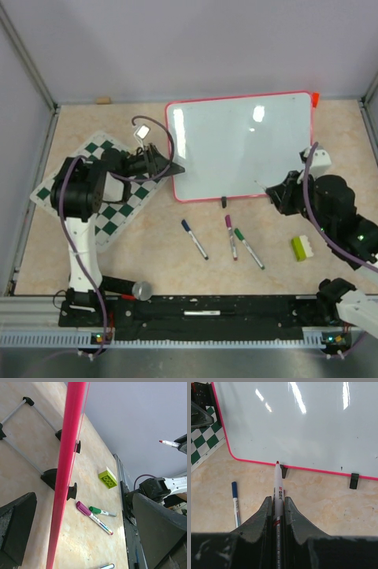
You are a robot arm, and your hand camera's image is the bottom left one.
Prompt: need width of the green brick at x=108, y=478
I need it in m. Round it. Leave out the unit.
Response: 0.04

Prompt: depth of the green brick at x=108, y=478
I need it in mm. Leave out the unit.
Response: 524

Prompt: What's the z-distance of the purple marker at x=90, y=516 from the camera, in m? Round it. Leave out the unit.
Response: 0.36

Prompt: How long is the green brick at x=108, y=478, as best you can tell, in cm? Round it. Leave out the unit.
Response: 7

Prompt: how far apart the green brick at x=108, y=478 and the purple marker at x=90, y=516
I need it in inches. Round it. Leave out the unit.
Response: 8

